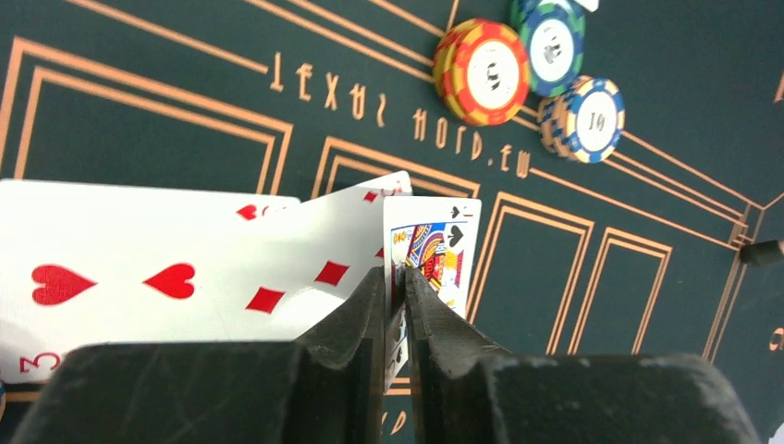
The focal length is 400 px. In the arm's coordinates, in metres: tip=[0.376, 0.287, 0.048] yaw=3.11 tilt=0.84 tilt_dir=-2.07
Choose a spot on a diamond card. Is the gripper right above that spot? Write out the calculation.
Diamond card: at (314, 268)
Where the gripper would land: (394, 298)
Gap right in the picture: about -0.022 m
Gap up in the picture: about 0.008 m
Picture right, in the arm's axes = (cos(yaw), sin(yaw)) = (cos(3.11), sin(3.11)) = (-1.000, 0.032)
Picture up, in the arm's axes = (-sin(yaw), cos(yaw)) = (-0.032, -1.000)
Move = gap right * picture right + gap up * picture up = -0.022 * (-1.000, 0.032) + 0.008 * (-0.032, -1.000) = (0.022, -0.009) m
Goal = tip + move = (0.376, 0.287) + (0.022, -0.009) = (0.398, 0.278) m
Distance to move = sqrt(0.022^2 + (-0.009)^2) = 0.024 m
Lined up (within 0.02 m)? 0.024 >= 0.02, so no
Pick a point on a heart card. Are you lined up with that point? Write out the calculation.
Heart card: at (120, 277)
Where the gripper would land: (394, 298)
Gap right in the picture: about -0.087 m
Gap up in the picture: about 0.011 m
Picture right, in the arm's axes = (cos(yaw), sin(yaw)) = (cos(3.11), sin(3.11)) = (-1.000, 0.032)
Picture up, in the arm's axes = (-sin(yaw), cos(yaw)) = (-0.032, -1.000)
Move = gap right * picture right + gap up * picture up = -0.087 * (-1.000, 0.032) + 0.011 * (-0.032, -1.000) = (0.087, -0.014) m
Goal = tip + move = (0.376, 0.287) + (0.087, -0.014) = (0.463, 0.273) m
Distance to move = sqrt(0.087^2 + (-0.014)^2) = 0.088 m
Lined up (within 0.02 m)? 0.088 >= 0.02, so no
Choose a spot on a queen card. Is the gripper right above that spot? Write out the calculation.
Queen card: at (434, 250)
Where the gripper would land: (394, 298)
Gap right in the picture: about 0.015 m
Gap up in the picture: about 0.017 m
Picture right, in the arm's axes = (cos(yaw), sin(yaw)) = (cos(3.11), sin(3.11)) = (-1.000, 0.032)
Picture up, in the arm's axes = (-sin(yaw), cos(yaw)) = (-0.032, -1.000)
Move = gap right * picture right + gap up * picture up = 0.015 * (-1.000, 0.032) + 0.017 * (-0.032, -1.000) = (-0.016, -0.017) m
Goal = tip + move = (0.376, 0.287) + (-0.016, -0.017) = (0.360, 0.270) m
Distance to move = sqrt((-0.016)^2 + (-0.017)^2) = 0.023 m
Lined up (within 0.02 m)? 0.023 >= 0.02, so no
